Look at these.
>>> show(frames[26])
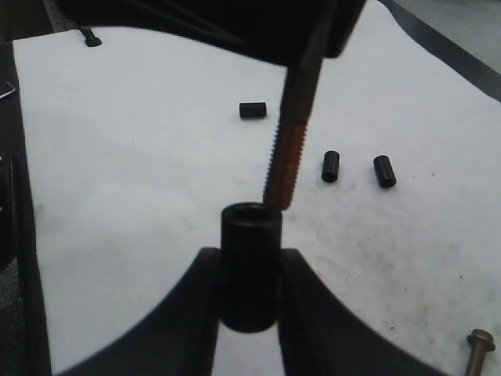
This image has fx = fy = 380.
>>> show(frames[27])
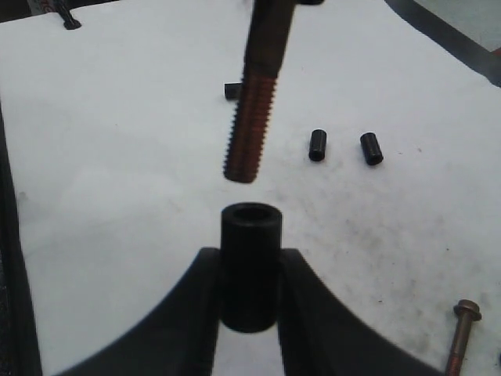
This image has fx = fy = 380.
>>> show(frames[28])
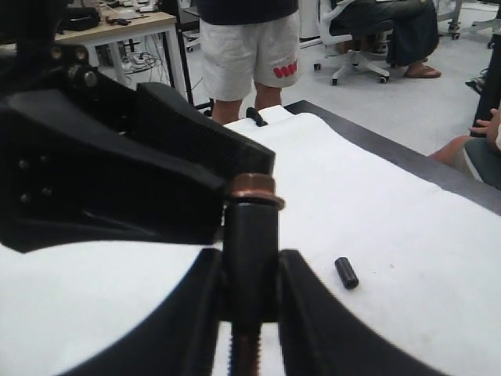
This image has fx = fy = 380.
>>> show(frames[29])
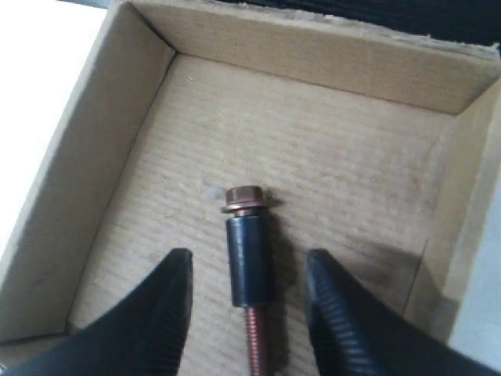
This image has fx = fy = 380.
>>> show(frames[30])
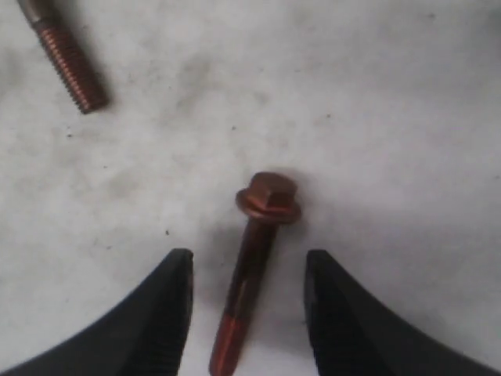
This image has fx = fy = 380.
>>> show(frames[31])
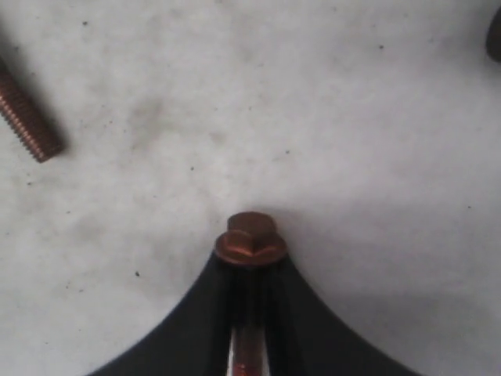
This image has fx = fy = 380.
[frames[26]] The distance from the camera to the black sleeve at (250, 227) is 105 mm.
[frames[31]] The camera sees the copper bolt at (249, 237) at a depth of 106 mm.
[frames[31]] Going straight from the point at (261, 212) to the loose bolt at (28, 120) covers 74 mm.
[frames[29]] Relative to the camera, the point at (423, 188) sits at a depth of 150 mm.
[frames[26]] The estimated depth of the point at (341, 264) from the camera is 354 mm.
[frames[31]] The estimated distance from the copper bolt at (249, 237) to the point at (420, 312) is 56 mm.
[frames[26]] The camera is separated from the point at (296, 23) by 97 mm.
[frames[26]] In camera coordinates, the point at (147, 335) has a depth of 71 mm.
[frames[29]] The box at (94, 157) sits 180 mm from the camera.
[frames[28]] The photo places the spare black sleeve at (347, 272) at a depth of 436 mm.
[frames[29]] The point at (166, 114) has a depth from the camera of 194 mm.
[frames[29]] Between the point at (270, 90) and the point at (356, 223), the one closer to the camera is the point at (356, 223).
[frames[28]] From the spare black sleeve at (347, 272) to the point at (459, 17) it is 3957 mm.
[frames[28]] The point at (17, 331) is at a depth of 417 mm.
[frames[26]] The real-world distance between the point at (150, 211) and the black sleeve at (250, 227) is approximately 300 mm.
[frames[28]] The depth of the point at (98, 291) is 456 mm.
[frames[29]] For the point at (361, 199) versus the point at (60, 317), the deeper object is the point at (60, 317).
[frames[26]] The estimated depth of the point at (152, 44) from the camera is 591 mm.
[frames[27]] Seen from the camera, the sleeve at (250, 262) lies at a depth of 107 mm.
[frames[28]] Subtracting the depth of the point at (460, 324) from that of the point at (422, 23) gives 2204 mm.
